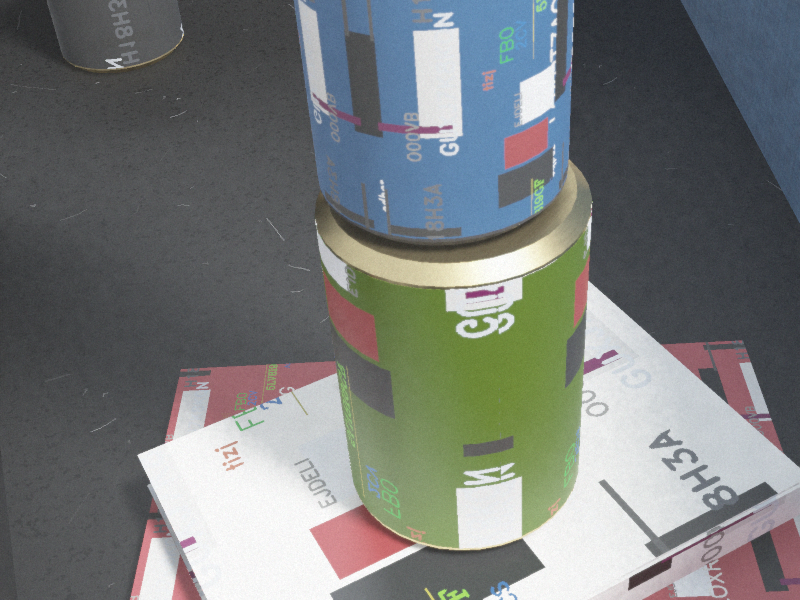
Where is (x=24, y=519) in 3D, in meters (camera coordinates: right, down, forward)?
(-0.133, 0.078, 0.394)

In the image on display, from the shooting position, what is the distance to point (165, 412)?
16.96 inches

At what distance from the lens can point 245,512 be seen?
1.166ft

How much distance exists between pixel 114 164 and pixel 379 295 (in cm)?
33.7

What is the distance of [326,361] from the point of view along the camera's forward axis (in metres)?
0.447

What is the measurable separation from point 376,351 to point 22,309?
0.828 feet

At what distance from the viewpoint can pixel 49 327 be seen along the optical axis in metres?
0.476

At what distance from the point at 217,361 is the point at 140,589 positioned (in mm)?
118

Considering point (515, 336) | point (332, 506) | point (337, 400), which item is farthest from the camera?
point (337, 400)

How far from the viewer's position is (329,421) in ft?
1.261

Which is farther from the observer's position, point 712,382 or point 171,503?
point 712,382

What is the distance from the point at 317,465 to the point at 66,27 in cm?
38.1

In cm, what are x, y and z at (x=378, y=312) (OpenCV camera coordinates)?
(-0.5, 0.3, 28.1)

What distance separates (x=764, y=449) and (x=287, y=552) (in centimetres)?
15.7

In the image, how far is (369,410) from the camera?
0.310m

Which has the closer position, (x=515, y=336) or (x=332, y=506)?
(x=515, y=336)

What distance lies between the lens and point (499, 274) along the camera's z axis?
269 millimetres

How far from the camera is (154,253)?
512 mm

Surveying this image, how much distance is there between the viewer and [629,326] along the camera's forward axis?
41.2 centimetres

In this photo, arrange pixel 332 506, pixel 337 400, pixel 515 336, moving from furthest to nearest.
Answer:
pixel 337 400, pixel 332 506, pixel 515 336

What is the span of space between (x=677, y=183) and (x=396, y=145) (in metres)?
0.305

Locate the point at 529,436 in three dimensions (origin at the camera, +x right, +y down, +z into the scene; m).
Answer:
(0.036, 0.038, 0.309)

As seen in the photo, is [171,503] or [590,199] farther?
[171,503]
